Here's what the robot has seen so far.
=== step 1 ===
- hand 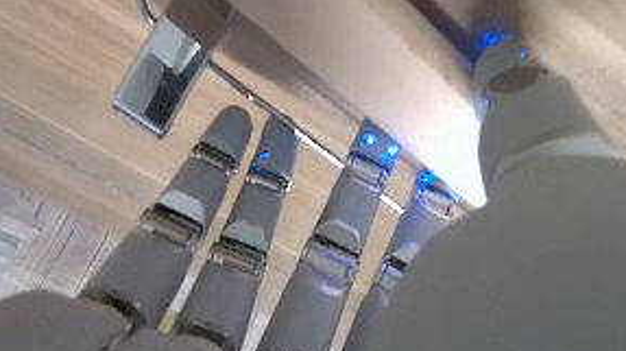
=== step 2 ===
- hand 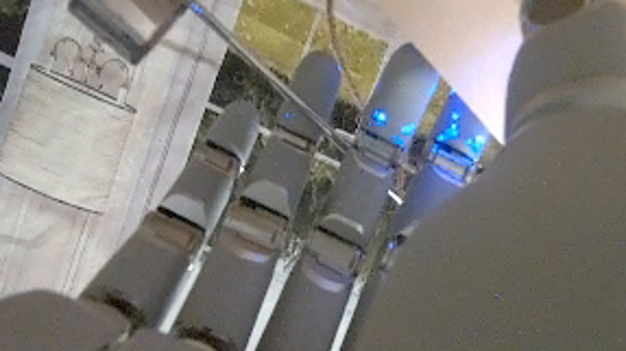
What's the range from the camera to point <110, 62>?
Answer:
The camera is 20.2 inches from point <110, 62>.
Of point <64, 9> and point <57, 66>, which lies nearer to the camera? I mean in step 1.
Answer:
Point <64, 9> is closer to the camera.
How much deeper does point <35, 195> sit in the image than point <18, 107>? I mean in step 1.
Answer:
I'd say 11.2 inches.
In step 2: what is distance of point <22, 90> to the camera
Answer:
The depth is 20.2 inches.
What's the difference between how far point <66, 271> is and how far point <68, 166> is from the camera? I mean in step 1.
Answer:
Point <66, 271> is 7.4 inches farther back.
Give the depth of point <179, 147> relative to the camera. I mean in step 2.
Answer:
That's 20.3 inches.
